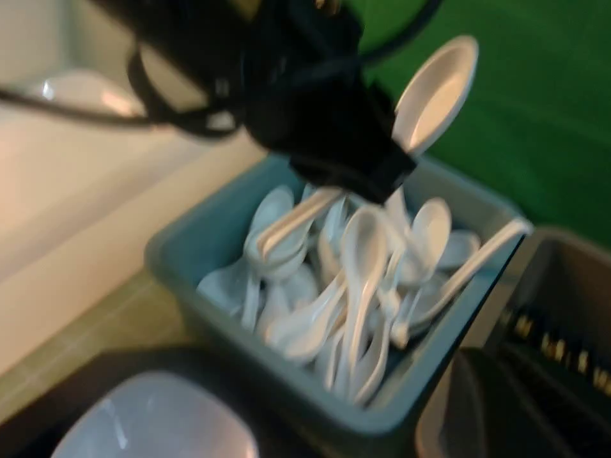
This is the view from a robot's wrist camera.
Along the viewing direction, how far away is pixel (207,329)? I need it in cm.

42.5 centimetres or so.

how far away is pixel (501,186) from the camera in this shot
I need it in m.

It's 0.565 metres away.

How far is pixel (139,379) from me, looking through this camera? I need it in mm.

That's 430 millimetres.

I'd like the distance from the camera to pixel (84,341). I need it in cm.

Estimated at 47.1 centimetres.

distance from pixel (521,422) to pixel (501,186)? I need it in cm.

Estimated: 50.8 centimetres.

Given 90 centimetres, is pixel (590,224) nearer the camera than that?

yes

